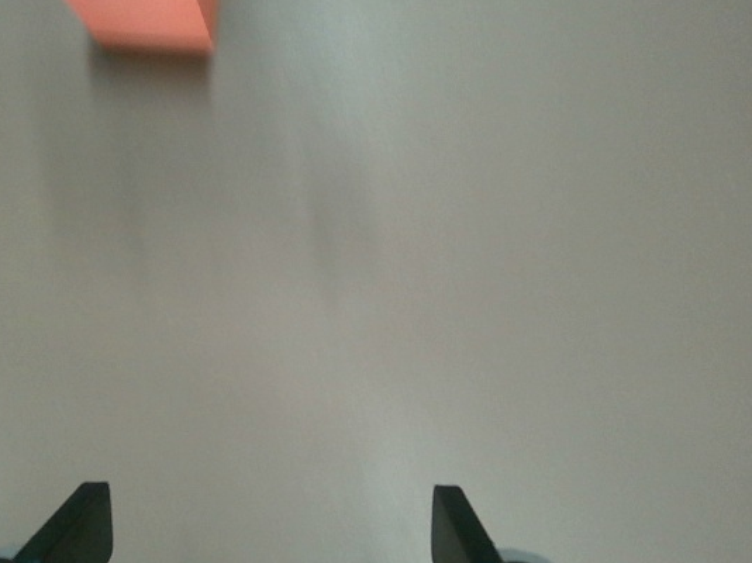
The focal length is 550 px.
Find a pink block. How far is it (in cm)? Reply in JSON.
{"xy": [134, 7], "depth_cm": 25.5}
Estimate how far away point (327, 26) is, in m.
0.280
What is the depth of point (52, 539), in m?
0.119
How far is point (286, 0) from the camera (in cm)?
27.9
